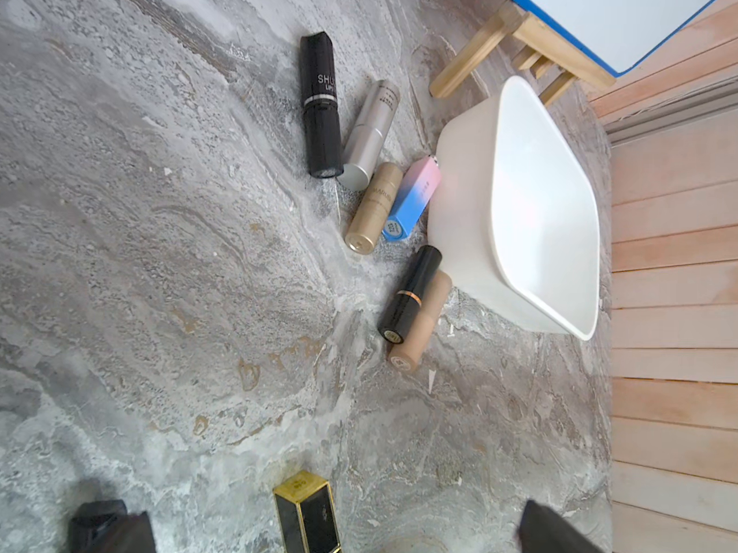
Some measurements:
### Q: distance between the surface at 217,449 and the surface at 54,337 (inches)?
around 3.3 inches

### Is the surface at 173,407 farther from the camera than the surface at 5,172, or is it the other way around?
the surface at 173,407

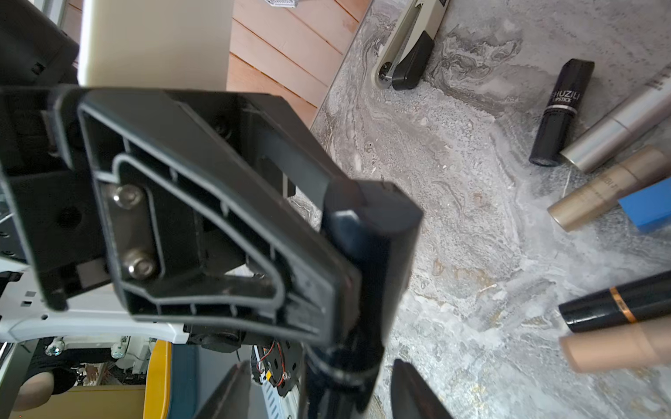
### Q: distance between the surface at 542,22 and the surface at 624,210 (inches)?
around 7.3 inches

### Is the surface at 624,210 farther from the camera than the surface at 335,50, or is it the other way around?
the surface at 335,50

